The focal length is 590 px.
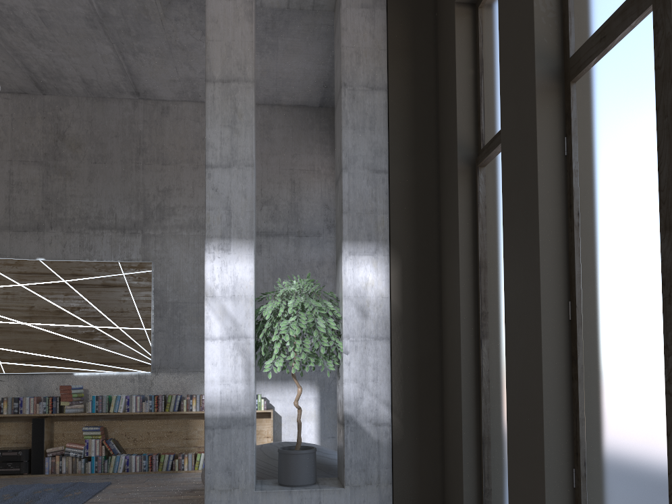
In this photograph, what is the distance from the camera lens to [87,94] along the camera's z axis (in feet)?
27.9

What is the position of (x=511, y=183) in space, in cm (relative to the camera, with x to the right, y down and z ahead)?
(107, -41, 372)

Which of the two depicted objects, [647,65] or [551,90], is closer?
[647,65]

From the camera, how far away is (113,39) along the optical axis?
23.6ft

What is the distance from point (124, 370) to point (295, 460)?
13.1ft

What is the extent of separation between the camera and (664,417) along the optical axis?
2.44 m

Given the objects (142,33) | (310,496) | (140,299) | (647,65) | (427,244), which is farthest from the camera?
(140,299)

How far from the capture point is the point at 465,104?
16.1ft

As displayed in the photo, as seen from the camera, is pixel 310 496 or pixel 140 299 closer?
pixel 310 496

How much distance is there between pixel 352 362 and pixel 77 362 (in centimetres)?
465

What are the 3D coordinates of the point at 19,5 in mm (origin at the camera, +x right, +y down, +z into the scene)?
(-3261, -2506, 6569)

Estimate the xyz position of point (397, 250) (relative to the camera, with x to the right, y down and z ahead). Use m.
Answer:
(0.53, -0.01, 5.13)

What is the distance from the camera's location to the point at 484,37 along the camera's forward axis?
492 centimetres

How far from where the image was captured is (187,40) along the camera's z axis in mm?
7228

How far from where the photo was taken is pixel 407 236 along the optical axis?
203 inches

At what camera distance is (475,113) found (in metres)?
4.89

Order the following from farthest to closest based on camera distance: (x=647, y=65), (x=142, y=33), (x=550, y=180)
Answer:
(x=142, y=33) > (x=550, y=180) > (x=647, y=65)

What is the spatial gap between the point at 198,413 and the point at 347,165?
4438 millimetres

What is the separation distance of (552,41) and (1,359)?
7.44 m

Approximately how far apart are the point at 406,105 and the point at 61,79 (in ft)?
16.6

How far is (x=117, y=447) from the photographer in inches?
294

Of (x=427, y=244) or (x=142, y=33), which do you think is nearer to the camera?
(x=427, y=244)

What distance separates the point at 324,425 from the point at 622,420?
5781mm
